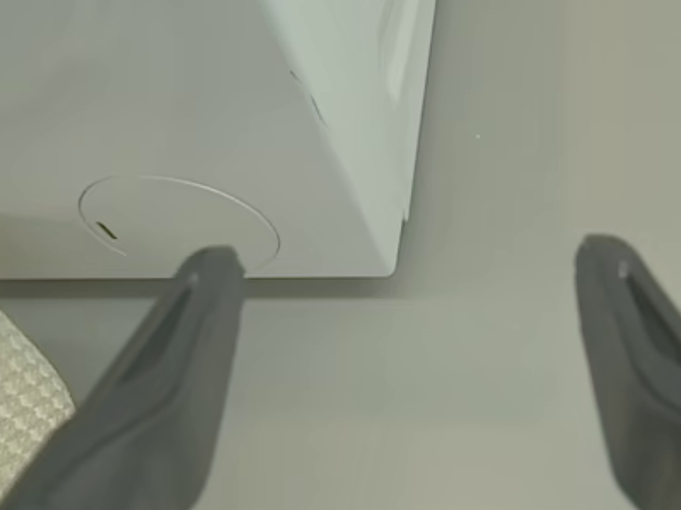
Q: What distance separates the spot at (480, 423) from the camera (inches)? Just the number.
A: 18.0
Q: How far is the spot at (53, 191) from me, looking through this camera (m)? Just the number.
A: 0.454
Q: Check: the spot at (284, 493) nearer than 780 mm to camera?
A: yes
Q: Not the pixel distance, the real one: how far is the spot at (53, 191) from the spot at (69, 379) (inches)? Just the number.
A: 5.7
